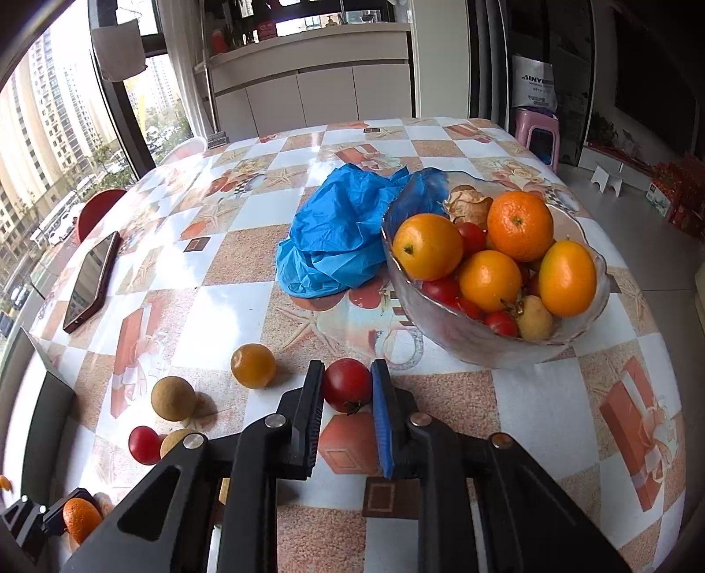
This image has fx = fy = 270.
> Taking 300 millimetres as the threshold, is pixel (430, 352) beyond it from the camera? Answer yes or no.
no
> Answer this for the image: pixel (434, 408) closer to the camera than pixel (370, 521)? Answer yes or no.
no
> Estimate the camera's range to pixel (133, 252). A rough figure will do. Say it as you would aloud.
two hundred forty-five millimetres
